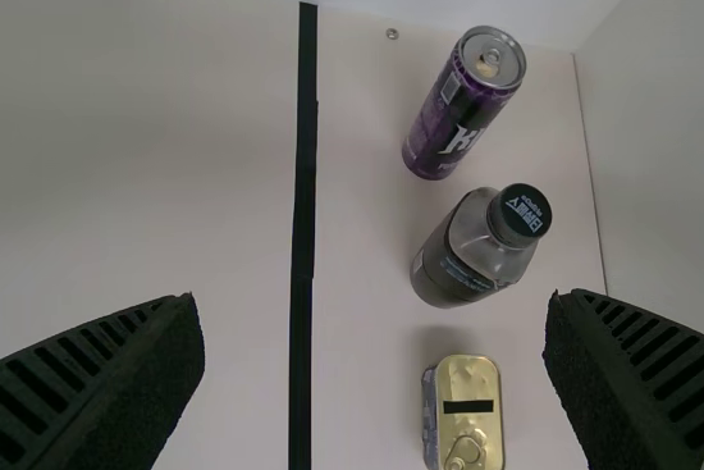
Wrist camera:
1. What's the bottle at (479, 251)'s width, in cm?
6.9
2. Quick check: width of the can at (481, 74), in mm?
53
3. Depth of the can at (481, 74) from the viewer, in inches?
14.3
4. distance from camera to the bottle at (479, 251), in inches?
13.7
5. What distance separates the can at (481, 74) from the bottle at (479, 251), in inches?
5.1
